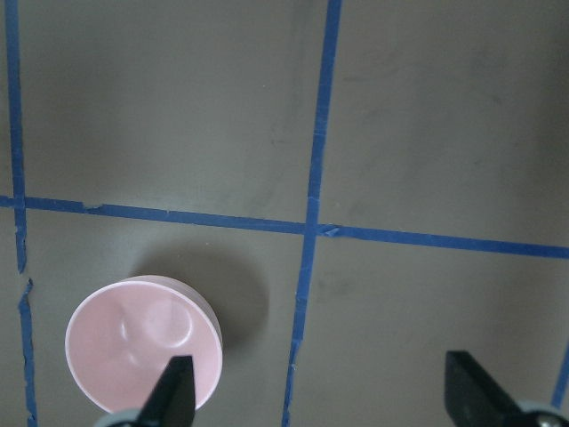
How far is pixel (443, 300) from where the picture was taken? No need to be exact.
It's roughly 0.34 metres from the lens.
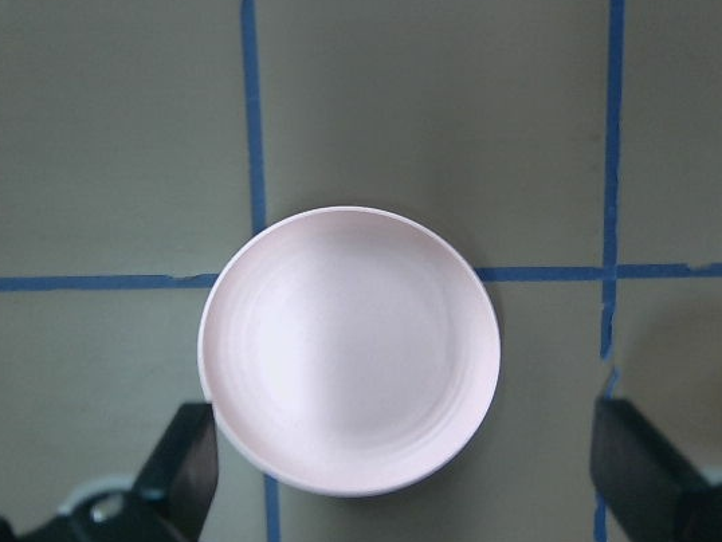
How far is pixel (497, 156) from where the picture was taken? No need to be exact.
It's roughly 0.42 metres from the lens.
